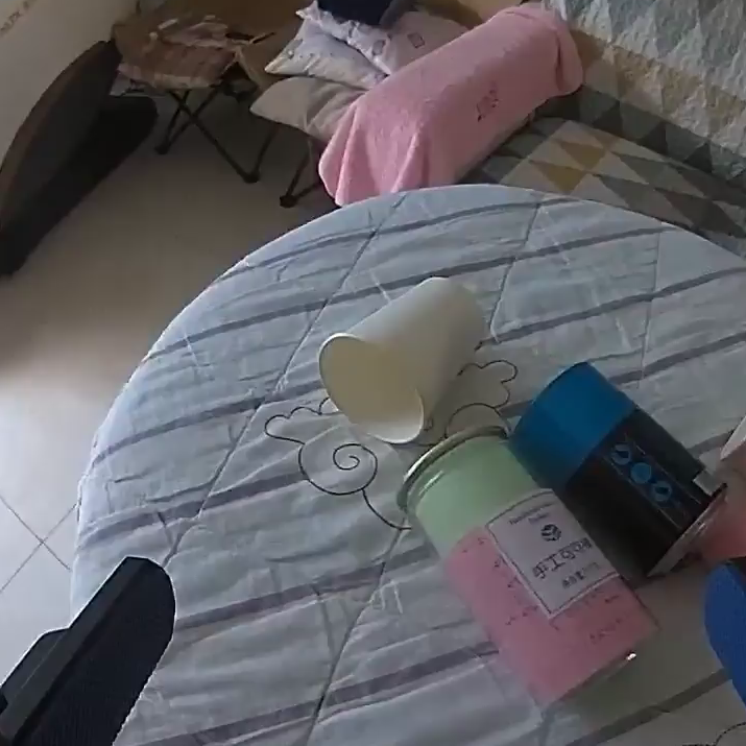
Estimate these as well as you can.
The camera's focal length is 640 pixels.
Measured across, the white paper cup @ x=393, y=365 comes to 2.4 in.
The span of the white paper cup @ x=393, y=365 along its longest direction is 4.0 in.
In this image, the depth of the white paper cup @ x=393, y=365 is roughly 13.0 in.
